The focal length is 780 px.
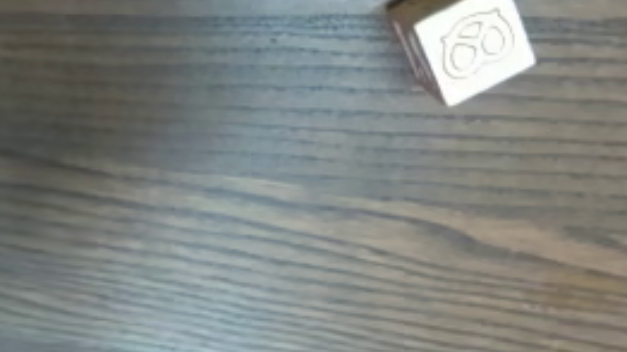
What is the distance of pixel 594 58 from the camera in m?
0.28

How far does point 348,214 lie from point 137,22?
101mm

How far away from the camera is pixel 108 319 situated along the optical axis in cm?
28.1

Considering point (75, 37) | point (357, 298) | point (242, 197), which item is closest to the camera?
point (75, 37)

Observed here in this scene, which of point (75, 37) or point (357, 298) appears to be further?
point (357, 298)

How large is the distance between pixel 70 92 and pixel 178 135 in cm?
3.8

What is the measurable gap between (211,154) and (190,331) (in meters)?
0.07

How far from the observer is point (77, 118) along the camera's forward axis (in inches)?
9.98

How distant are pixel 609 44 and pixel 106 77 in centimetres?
17.5

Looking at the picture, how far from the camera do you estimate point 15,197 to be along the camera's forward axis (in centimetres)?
25.8

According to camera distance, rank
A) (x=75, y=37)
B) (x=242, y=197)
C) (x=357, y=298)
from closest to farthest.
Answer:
(x=75, y=37), (x=242, y=197), (x=357, y=298)

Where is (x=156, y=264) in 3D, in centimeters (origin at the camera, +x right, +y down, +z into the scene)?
(-5.7, 3.2, 27.7)

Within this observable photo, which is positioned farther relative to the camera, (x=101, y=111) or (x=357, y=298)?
(x=357, y=298)

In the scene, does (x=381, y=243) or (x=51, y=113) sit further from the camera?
(x=381, y=243)

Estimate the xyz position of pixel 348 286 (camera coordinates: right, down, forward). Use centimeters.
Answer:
(1.2, 4.1, 29.4)

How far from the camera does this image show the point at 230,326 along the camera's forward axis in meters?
0.29

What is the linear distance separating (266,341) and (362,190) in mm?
69

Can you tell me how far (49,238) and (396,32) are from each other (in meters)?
0.14

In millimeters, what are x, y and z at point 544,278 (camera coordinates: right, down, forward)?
(88, 39, 309)

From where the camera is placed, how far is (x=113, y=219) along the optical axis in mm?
268

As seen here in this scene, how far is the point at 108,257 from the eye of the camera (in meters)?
0.27

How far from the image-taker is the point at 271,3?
252 mm

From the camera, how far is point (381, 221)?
0.944 ft
